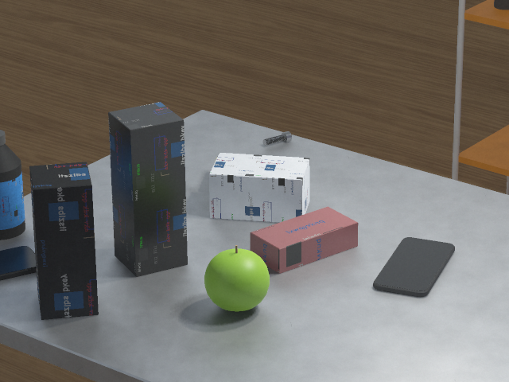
Q: How far is the bolt near 278,138 from me, looking through this camera? Reply in plain English.
A: Relative to the camera, the bolt near 278,138 sits at a depth of 268 cm.
Q: So how far away from us is the phone near 414,267 in this picture? Reply in plain English.
A: In this image, the depth of the phone near 414,267 is roughly 230 cm.
Q: Please tell me the depth of the box near 64,239 as seen from the camera. Reply in plain English.
A: The image puts the box near 64,239 at a depth of 215 cm.
Q: How far away from the viewer does the surface at 52,193 sit? Reply in plain English.
A: From the lens, the surface at 52,193 is about 213 cm away.
Q: What is the depth value of the surface at 322,372? Reply in plain English.
A: Relative to the camera, the surface at 322,372 sits at a depth of 207 cm.
Q: Seen from the camera, which is farther off, the surface at 1,216 or the surface at 186,21? Reply in plain English.
A: Of the surface at 1,216 and the surface at 186,21, the more distant from the viewpoint is the surface at 186,21.
Q: Roughly how far is the box near 64,239 from the bolt near 278,138 in the actual scene? Reply in plain English.
A: As the crow flies, the box near 64,239 to the bolt near 278,138 is 61 cm.
Q: need distance the surface at 393,263 to the phone near 414,267
Reply in plain English.
A: From the surface at 393,263 to the phone near 414,267 it is 3 cm.
